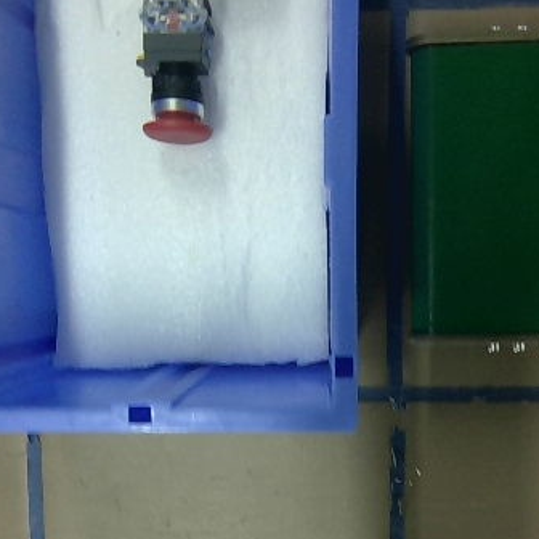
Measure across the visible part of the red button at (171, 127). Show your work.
Real size ≈ 3.6 cm
Opposite edges: (143, 127), (209, 127)
Size in the image = 209 - 143 = 66 px
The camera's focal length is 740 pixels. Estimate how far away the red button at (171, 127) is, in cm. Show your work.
Depth = focal length · real size / size in the image = 740 · 3.6 / 66 = 40.4 cm
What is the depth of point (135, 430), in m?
0.343
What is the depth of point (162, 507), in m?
0.493
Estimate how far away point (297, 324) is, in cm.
44.5
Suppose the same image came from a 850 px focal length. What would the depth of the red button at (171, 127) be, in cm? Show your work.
Depth = focal length · real size / size in the image = 850 · 3.6 / 66 = 46.4 cm
